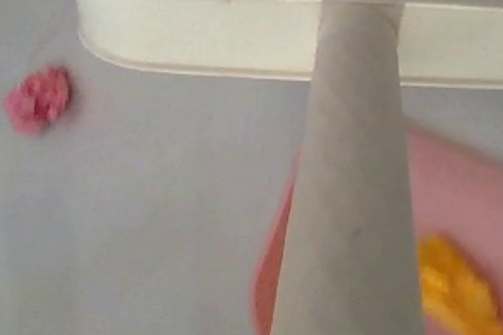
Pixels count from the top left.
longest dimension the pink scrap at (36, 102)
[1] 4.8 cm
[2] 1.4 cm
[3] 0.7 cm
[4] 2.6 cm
[1] 4.8 cm
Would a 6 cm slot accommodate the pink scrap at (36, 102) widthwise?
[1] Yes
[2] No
[1] Yes
